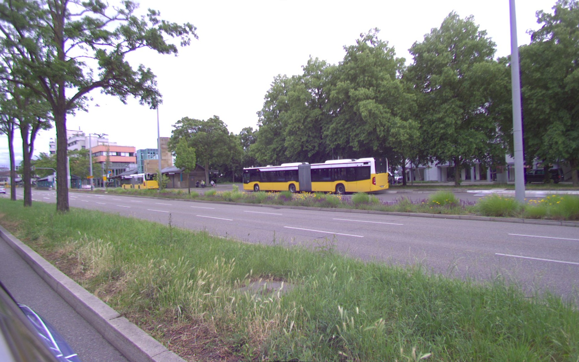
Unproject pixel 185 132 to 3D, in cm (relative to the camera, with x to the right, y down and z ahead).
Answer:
(-1871, -867, 5624)

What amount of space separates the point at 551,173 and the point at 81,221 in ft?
131

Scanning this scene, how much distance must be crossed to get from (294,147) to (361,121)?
7.43 m

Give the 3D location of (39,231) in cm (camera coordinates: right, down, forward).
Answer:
(-689, 141, 845)

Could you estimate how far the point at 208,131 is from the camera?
58.7 metres

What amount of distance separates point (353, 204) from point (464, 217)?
5901 millimetres

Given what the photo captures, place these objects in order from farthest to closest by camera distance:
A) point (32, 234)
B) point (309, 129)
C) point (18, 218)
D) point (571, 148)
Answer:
point (309, 129) > point (571, 148) > point (18, 218) > point (32, 234)

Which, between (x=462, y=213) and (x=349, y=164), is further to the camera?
(x=349, y=164)

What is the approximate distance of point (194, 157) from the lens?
3039 centimetres

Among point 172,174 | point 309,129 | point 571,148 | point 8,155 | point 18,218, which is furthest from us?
point 172,174

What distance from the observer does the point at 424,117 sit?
91.3ft

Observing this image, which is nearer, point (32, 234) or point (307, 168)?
point (32, 234)

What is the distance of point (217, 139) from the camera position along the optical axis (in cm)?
5477

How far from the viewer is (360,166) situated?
82.6ft

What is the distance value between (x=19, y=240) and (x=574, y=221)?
16142 millimetres

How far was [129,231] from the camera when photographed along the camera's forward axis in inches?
294

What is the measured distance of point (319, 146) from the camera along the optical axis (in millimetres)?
34614

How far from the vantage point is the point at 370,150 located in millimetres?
31278

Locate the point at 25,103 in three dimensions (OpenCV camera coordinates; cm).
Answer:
(-1600, -458, 1856)

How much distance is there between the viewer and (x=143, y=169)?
232 feet

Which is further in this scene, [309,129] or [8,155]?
[309,129]

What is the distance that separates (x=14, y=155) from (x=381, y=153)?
34.7 metres

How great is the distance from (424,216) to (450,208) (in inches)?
40.2
